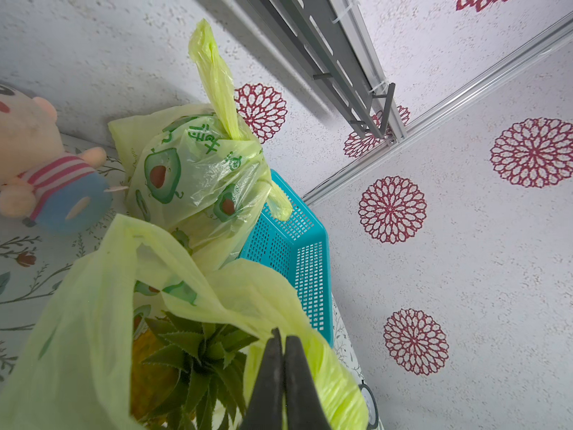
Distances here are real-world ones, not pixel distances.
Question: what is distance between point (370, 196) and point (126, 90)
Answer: 698 millimeters.

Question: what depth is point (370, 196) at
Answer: 809 millimeters.

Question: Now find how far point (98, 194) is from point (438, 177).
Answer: 793 millimeters.

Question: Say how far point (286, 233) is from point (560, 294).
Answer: 664 millimeters.

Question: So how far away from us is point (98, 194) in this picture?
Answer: 293 millimeters.

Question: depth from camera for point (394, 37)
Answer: 442 millimeters.

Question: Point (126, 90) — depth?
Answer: 344 millimeters.

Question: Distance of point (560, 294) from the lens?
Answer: 549 millimeters.

